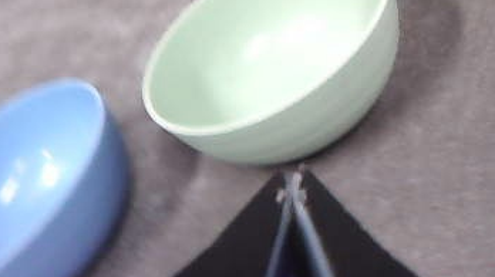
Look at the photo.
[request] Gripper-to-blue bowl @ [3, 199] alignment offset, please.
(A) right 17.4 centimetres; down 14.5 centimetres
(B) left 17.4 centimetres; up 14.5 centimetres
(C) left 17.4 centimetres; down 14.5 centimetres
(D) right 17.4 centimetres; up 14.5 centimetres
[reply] (C) left 17.4 centimetres; down 14.5 centimetres
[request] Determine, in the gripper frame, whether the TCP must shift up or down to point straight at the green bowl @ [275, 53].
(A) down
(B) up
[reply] (A) down
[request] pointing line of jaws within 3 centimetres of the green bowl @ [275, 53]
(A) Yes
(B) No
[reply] (B) No
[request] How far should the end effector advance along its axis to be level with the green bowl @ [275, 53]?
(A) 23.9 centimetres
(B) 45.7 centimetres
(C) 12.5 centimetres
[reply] (A) 23.9 centimetres
